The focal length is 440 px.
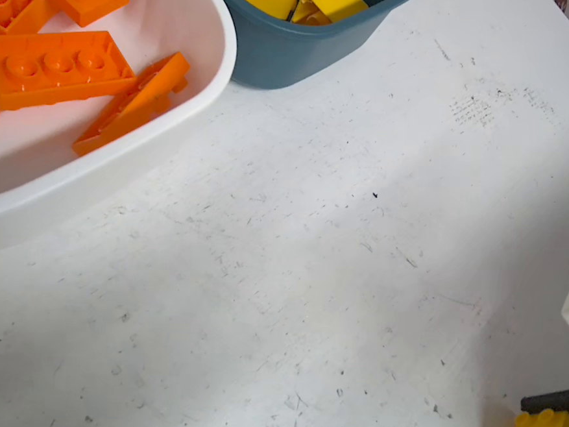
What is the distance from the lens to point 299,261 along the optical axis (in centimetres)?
24.7

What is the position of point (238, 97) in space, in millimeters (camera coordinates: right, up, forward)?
(-28, 68, 276)

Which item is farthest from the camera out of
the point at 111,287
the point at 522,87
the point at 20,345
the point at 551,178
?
the point at 522,87

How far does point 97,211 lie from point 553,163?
0.357 meters

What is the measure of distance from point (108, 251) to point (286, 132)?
0.124 meters

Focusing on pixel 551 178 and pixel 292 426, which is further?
pixel 551 178

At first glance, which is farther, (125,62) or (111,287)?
(125,62)

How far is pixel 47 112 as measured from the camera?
0.745 feet

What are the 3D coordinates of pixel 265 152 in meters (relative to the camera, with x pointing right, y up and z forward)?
(-0.011, 0.035, 0.267)

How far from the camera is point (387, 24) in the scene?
0.352 meters

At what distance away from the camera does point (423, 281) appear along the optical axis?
0.272 m

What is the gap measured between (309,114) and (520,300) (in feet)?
0.618

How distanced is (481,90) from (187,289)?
0.293 metres

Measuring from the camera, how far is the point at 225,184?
0.820ft

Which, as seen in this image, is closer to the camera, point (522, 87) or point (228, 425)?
point (228, 425)

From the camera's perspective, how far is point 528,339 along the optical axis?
28.3 centimetres

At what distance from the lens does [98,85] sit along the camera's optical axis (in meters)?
0.222

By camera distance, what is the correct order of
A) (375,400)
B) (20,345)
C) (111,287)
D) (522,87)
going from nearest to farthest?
(20,345)
(111,287)
(375,400)
(522,87)

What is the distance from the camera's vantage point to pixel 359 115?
0.306 metres

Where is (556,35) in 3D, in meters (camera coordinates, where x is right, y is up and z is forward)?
(0.291, 0.177, 0.445)

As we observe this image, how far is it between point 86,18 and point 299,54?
0.107 meters

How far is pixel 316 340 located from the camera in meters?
0.234

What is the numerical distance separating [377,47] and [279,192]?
155 millimetres
